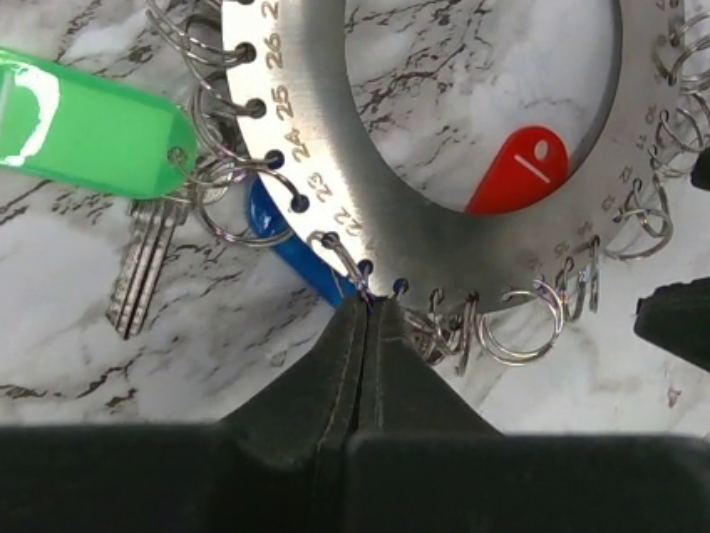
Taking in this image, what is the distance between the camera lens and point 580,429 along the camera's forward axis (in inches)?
8.73

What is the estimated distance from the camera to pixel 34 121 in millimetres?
130

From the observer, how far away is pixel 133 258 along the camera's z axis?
148mm

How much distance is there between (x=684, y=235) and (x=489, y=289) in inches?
3.40

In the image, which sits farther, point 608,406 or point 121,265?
point 608,406

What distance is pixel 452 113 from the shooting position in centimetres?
16.9

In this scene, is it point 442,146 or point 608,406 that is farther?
point 608,406

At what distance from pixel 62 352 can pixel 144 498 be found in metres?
0.127

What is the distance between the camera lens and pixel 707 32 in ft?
0.642

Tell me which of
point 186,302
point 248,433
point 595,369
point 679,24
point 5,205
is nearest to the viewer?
point 248,433

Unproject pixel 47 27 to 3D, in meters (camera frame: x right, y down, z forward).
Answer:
(-0.060, -0.047, 0.129)

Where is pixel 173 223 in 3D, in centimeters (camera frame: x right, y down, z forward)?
(-4.0, -1.0, 14.9)

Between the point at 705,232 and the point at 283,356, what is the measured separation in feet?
0.505

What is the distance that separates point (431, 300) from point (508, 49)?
0.070 m

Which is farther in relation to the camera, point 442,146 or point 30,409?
point 442,146

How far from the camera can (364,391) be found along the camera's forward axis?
0.092 m

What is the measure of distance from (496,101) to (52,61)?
107 millimetres

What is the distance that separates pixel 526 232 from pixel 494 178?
0.060 ft

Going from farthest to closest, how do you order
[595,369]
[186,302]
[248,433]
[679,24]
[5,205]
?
[595,369], [679,24], [186,302], [5,205], [248,433]

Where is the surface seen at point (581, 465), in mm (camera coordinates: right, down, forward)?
(11, 10, 32)

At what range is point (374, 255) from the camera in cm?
16.1

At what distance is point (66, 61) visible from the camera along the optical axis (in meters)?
0.132

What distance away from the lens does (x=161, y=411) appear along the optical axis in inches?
6.32
